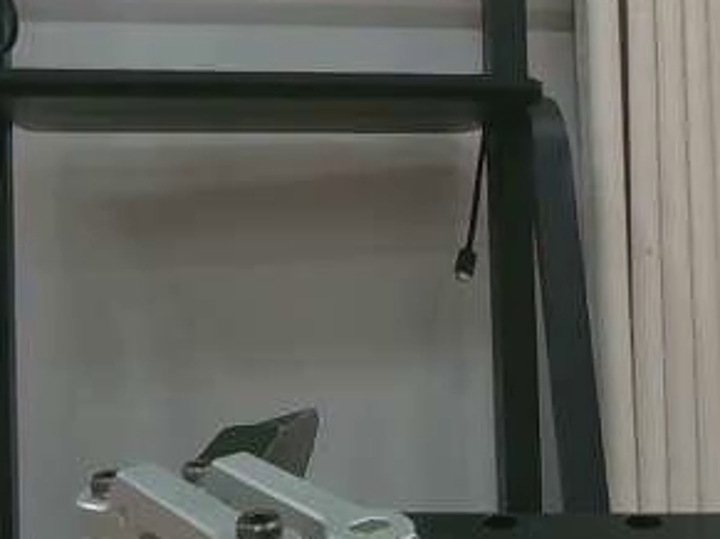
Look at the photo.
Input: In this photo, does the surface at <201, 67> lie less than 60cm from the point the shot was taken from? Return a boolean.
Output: false
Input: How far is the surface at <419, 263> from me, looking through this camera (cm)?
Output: 113.4cm
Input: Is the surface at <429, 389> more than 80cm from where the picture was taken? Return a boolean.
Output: true
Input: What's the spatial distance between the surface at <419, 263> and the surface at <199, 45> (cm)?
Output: 34.8cm
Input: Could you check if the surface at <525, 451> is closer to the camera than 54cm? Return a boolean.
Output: false
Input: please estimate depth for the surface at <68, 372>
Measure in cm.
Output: 109.2cm
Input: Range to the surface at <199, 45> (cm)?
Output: 109.3cm
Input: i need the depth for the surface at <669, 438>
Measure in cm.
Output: 101.9cm
